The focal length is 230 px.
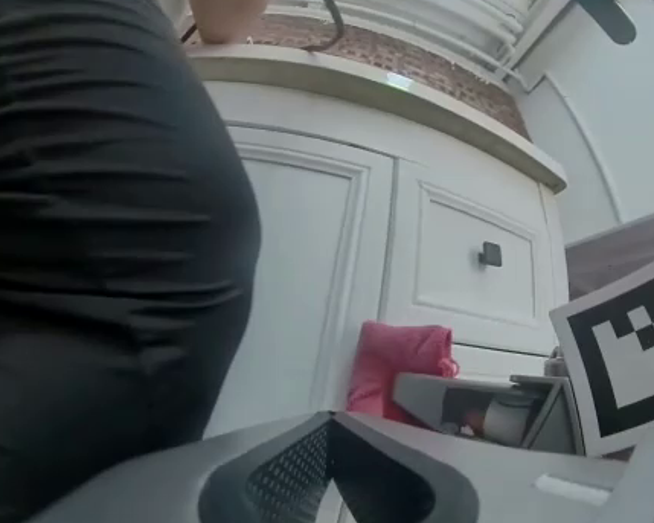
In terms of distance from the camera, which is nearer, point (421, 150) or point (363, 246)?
point (363, 246)

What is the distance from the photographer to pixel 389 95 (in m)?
0.298

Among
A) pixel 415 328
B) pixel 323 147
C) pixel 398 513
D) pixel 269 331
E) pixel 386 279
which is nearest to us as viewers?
pixel 398 513

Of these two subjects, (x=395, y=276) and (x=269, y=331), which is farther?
(x=395, y=276)

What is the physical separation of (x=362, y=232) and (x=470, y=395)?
7.26 inches

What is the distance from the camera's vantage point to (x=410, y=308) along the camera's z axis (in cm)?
22.6

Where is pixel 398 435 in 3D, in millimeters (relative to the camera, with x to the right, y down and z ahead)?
(28, 66, 70)

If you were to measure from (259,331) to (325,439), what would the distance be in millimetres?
138

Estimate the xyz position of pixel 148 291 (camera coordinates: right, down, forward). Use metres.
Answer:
(-0.074, 0.010, 0.082)

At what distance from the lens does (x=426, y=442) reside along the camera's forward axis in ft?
0.205

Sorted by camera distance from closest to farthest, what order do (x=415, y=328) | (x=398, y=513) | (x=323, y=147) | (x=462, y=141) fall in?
(x=398, y=513), (x=415, y=328), (x=323, y=147), (x=462, y=141)

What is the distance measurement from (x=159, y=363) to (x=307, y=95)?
367 millimetres

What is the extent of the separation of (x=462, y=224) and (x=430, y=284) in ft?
0.334

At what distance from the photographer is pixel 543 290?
0.264 meters

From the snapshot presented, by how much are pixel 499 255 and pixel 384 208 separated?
6.17 inches

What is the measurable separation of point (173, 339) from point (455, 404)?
153 mm

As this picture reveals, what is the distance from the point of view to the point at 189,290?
3.85 inches

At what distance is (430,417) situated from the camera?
115 millimetres

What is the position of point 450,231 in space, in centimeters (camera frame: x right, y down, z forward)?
(15.2, -4.2, 26.8)

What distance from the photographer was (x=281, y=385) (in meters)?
0.191

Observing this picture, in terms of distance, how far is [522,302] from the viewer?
0.831 feet

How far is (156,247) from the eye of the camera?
8.7cm

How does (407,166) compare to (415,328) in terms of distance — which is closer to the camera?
(415,328)
